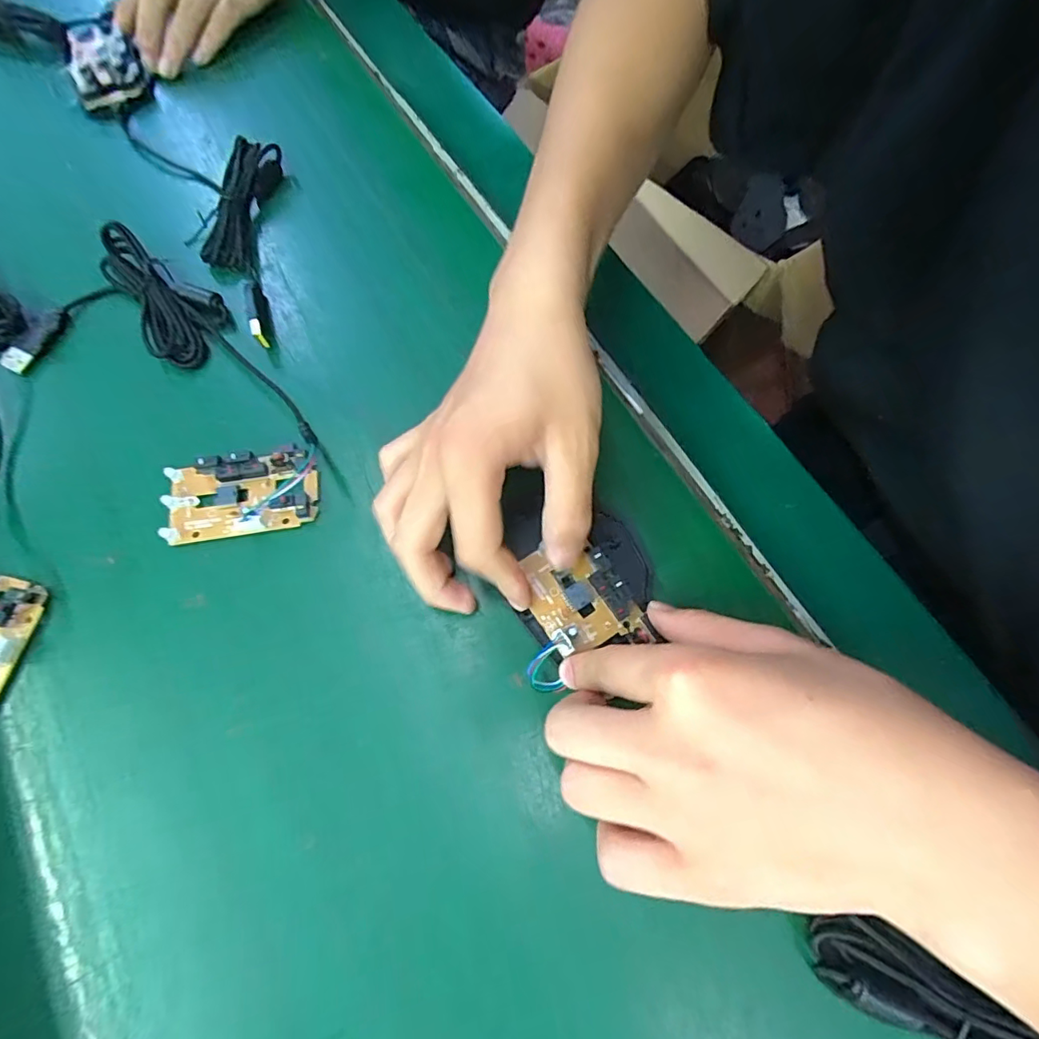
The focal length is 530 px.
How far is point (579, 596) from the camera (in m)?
0.256
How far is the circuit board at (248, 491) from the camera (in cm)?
29.0
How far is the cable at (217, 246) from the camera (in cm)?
35.4
